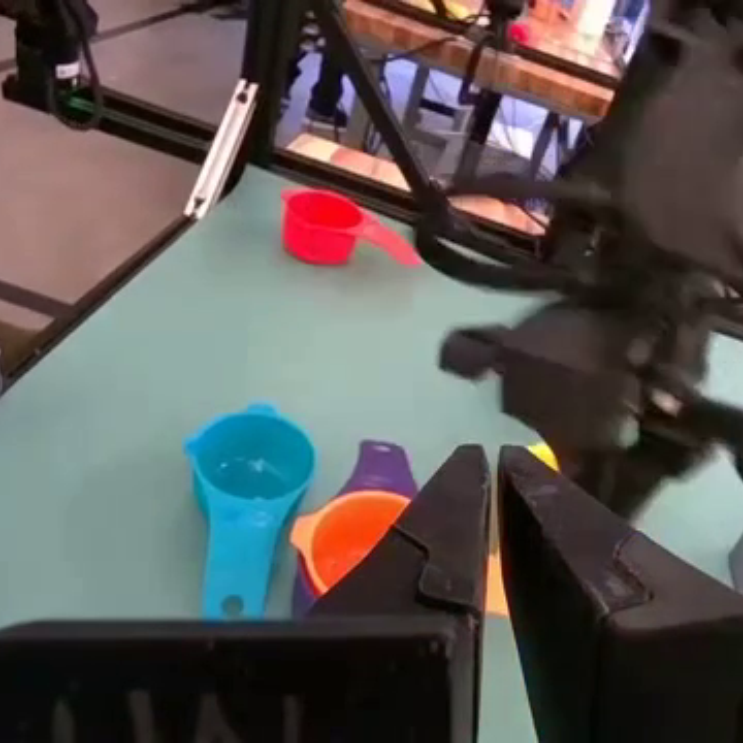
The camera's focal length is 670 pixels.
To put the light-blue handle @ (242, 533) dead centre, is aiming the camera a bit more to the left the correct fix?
Yes.

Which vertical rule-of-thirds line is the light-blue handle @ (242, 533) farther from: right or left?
Right.

